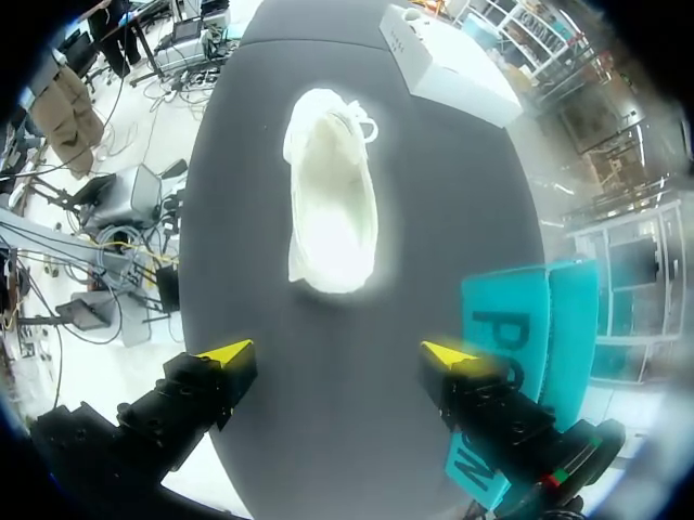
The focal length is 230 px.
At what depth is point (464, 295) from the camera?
0.311m

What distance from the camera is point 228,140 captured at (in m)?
0.281

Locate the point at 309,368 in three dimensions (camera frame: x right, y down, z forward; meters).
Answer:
(-0.037, 0.133, 0.265)

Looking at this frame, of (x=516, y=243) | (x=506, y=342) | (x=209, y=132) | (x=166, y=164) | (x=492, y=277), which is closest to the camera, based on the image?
(x=506, y=342)

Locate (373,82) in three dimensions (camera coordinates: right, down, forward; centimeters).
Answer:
(6.7, -35.4, 34.5)

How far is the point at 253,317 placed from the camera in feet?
0.856

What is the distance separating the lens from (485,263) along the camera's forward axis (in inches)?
13.15

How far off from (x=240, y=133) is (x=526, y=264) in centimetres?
58.1

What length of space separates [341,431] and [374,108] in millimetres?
518

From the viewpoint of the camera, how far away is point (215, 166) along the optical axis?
27.3cm

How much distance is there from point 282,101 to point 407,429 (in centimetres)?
56.7

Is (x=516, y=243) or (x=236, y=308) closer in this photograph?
(x=236, y=308)

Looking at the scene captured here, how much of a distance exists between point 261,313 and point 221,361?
18.7 centimetres

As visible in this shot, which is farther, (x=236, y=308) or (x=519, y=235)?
(x=519, y=235)

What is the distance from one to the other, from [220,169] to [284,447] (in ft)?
1.341

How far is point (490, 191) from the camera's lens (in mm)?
360

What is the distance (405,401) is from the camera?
0.281 metres

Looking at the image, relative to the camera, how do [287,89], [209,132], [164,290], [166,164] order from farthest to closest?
[166,164] > [164,290] > [287,89] > [209,132]

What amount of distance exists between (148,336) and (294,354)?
935 millimetres

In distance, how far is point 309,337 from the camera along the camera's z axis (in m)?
0.270

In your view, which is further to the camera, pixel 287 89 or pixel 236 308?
pixel 287 89

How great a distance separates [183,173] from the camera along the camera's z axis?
95.4 centimetres

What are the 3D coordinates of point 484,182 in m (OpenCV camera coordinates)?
(0.280, -0.156, 0.359)
